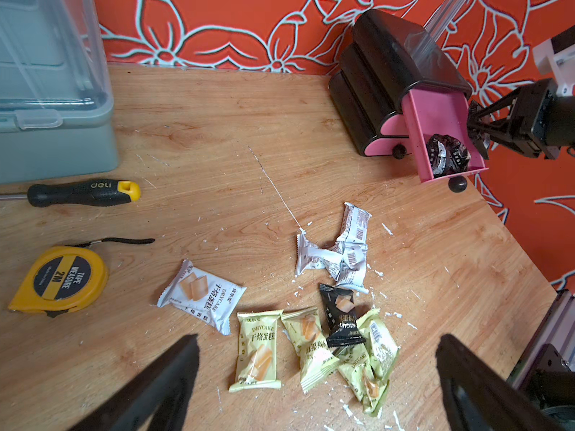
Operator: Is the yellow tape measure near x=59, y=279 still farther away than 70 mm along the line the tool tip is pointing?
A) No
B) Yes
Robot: B
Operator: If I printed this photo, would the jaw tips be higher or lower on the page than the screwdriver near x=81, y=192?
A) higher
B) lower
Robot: B
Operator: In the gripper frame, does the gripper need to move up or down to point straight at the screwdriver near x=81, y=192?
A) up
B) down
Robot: B
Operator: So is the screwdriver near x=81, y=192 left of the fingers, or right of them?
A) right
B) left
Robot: B
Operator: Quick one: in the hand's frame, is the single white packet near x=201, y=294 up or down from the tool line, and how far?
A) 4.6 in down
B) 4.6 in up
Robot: A
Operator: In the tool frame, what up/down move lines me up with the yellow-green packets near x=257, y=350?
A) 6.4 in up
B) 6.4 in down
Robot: B
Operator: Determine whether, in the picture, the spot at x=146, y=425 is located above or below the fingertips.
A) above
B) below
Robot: B
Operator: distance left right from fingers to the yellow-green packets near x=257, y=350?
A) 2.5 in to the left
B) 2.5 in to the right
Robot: A
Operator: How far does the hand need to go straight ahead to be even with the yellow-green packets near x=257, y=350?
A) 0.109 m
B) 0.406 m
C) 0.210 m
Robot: A
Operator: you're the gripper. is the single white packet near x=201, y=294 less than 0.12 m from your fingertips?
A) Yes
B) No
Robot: B
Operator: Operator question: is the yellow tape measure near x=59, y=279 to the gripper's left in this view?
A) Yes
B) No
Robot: A
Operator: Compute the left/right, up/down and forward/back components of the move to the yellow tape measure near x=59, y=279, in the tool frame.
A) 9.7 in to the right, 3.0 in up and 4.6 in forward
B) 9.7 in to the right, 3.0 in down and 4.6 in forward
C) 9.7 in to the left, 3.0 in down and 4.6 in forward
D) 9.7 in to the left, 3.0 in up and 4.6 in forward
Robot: C
